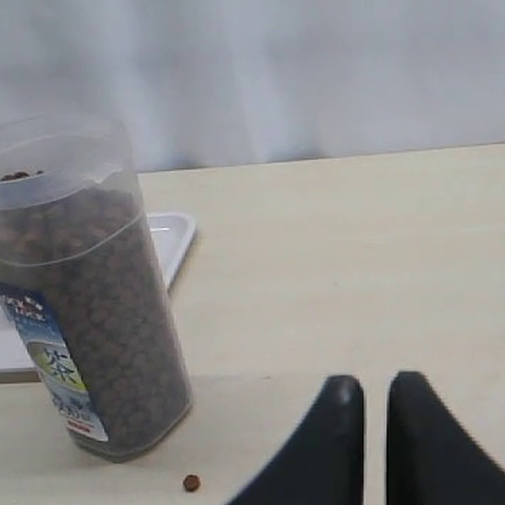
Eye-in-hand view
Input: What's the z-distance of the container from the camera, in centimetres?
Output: 32.3 centimetres
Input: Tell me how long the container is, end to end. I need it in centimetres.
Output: 18.0 centimetres
